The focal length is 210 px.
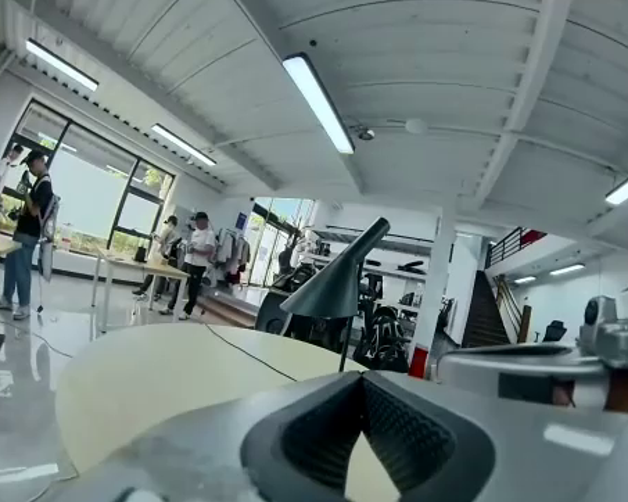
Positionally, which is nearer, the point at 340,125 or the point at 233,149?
the point at 340,125

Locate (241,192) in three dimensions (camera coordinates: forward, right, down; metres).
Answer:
(3.989, -1.405, -1.136)

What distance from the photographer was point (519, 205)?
6.457 ft

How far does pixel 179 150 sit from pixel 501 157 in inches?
176.47

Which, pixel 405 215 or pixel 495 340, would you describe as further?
pixel 405 215

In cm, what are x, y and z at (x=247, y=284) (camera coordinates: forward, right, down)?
(501.4, -162.0, 80.7)

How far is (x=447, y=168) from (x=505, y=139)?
2.721ft

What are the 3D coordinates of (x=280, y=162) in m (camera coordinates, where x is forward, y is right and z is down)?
(3.015, -0.512, -1.297)

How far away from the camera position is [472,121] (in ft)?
4.21

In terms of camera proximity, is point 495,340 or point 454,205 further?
point 495,340

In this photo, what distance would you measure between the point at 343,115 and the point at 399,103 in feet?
1.82

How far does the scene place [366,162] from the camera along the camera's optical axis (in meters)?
2.44

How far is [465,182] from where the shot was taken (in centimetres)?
207.6

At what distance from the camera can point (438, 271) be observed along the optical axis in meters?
2.29

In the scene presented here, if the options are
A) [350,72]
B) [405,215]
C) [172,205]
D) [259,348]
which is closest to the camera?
[259,348]

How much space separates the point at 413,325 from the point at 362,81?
2.38 m

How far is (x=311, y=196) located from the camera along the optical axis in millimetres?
3408

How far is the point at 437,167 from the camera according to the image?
202.9 cm

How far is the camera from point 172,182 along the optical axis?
3631mm

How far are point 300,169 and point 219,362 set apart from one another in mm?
2955

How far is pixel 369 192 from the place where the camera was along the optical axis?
2941 millimetres

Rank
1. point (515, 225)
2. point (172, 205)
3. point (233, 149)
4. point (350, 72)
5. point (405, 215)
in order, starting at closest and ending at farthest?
point (350, 72) → point (515, 225) → point (233, 149) → point (172, 205) → point (405, 215)

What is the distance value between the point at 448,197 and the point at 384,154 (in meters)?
1.07
